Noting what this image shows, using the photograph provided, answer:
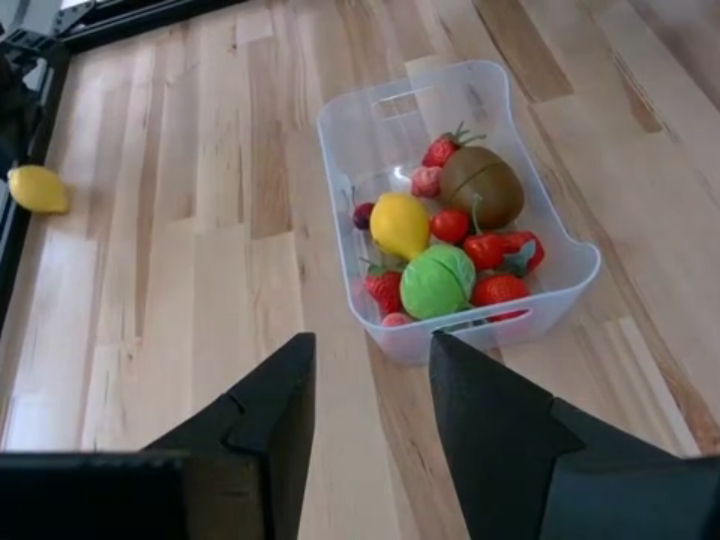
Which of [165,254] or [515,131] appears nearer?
[515,131]

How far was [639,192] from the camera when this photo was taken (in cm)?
36.6

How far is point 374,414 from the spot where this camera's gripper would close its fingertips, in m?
0.22

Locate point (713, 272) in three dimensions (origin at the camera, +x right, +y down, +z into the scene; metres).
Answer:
(0.232, 0.002, 0.327)

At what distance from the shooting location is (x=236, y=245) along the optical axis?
0.41 meters

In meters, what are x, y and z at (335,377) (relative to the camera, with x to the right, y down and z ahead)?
(-0.018, 0.075, 0.336)

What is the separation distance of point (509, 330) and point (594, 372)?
2.40 inches

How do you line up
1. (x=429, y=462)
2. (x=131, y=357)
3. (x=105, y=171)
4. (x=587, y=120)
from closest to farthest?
(x=429, y=462) < (x=131, y=357) < (x=587, y=120) < (x=105, y=171)

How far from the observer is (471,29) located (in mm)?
493

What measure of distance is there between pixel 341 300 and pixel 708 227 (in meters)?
0.26

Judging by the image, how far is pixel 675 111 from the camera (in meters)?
0.40

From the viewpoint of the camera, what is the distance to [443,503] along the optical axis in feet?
0.94

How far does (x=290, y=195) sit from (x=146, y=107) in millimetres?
233

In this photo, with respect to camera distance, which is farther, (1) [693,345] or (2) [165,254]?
(2) [165,254]

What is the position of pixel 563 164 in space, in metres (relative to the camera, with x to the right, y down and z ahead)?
(0.160, -0.083, 0.390)

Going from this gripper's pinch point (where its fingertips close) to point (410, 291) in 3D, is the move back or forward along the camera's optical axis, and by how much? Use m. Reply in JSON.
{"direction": "forward", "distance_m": 0.203}

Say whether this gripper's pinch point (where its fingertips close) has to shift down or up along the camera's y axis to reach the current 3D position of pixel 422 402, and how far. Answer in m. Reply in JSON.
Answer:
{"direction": "down", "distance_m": 0.066}

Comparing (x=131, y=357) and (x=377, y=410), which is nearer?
(x=377, y=410)

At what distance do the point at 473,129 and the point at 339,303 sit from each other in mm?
185

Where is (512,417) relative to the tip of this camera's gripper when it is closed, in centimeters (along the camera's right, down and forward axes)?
(1.7, 0.1, -4.0)

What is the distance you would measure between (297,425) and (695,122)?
43.5 cm

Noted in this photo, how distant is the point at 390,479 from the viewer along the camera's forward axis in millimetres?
297

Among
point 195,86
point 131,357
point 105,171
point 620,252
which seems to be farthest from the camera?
point 195,86

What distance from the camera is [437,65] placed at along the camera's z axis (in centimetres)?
47.5

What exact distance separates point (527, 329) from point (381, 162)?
19.5 centimetres

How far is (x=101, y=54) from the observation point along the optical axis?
1.973 ft

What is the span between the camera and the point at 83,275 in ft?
1.39
